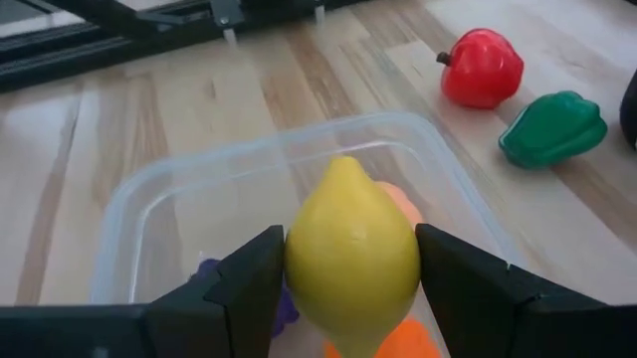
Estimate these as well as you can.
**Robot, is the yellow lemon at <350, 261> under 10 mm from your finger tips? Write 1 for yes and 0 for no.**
0

